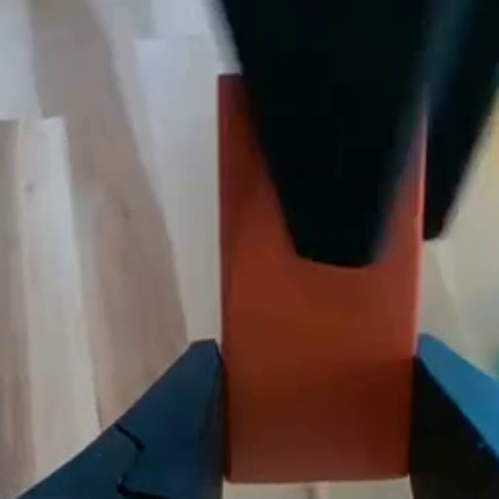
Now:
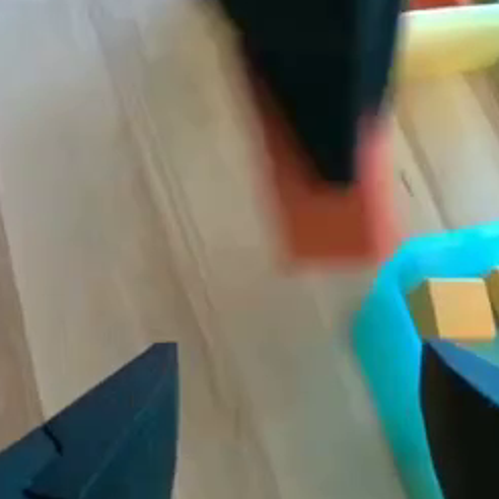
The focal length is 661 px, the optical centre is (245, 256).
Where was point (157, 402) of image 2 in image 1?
on the gripper
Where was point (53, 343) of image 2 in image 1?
hidden
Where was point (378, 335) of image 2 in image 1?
out of view
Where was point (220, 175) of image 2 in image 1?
hidden
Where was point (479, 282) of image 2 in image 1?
out of view
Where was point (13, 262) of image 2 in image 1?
[177, 280]
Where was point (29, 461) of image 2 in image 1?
on the gripper
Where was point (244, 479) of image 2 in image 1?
out of view
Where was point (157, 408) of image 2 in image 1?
on the gripper
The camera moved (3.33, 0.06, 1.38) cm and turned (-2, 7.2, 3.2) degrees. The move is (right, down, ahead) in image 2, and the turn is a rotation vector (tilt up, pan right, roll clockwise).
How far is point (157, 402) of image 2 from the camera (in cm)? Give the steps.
Match in image 1: it moves with the camera, so can't triangulate
Depth ≈ 8.5 cm
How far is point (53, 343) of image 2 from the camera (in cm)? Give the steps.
Match in image 1: hidden, so can't triangulate
Depth ≈ 28.7 cm
